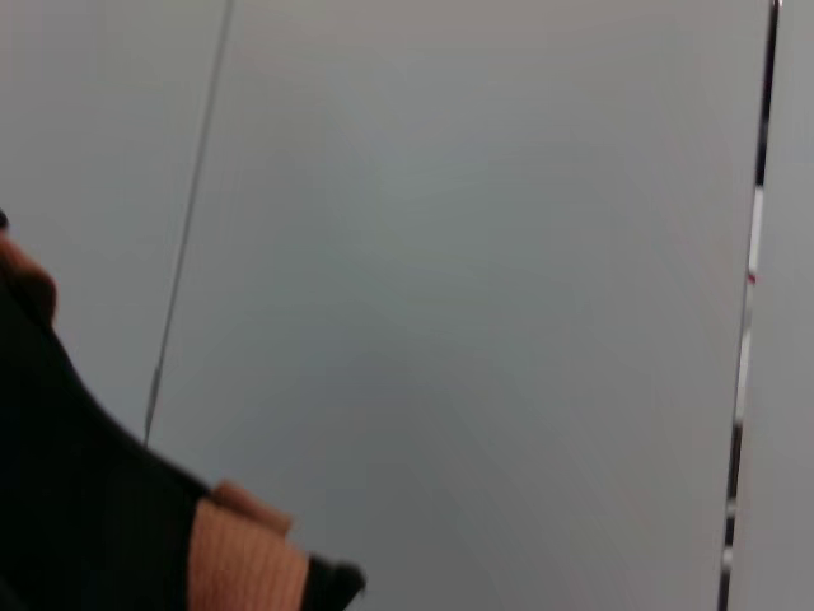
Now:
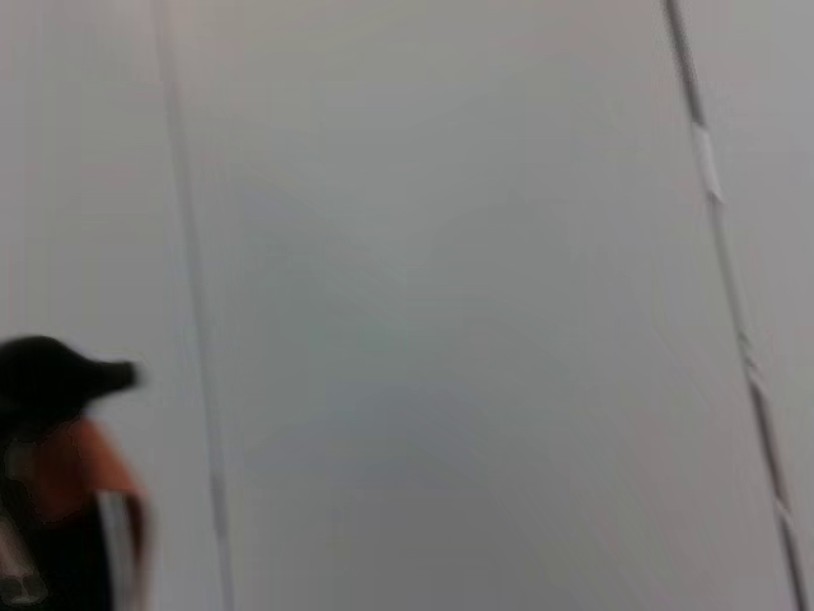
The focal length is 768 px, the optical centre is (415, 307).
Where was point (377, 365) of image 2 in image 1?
[348, 296]
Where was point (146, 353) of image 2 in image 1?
[109, 226]
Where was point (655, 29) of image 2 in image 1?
[720, 19]
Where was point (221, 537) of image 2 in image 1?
[145, 433]
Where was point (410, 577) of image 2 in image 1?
[331, 515]
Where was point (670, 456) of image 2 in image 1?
[625, 454]
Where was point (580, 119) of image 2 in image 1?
[621, 92]
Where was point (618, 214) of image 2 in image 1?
[635, 199]
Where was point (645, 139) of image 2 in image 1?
[682, 129]
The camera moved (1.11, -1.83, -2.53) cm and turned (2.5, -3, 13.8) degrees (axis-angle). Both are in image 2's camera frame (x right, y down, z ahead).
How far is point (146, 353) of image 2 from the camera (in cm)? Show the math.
Same point in image 1: (109, 226)
Lens distortion: small
Corrected for the turn = (109, 226) rotated by (-2.5, 3, -13.8) degrees = (149, 330)
Shift in y = 330 - 353 = -23 px
Pixels from centre = 330 - 307 = 23 px
Depth = (focal length * move down - pixels from centre * move ahead) / shift = (768 * (-1.83) - 23 * (-2.53)) / (-23) = (-1405.44 - (-58.19)) / (-23) = -1347.25 / (-23) = 58.6 cm
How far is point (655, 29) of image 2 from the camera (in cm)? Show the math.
Same point in image 1: (720, 19)
Lens distortion: small
Corrected for the turn = (720, 19) rotated by (-2.5, 3, -13.8) degrees = (687, -18)
Shift in y = -18 - 29 = -47 px
Pixels from centre = -18 - 307 = -325 px
Depth = (focal length * move down - pixels from centre * move ahead) / shift = (768 * (-1.83) - (-325) * (-2.53)) / (-47) = (-1405.44 - 822.25) / (-47) = -2227.69 / (-47) = 47.4 cm
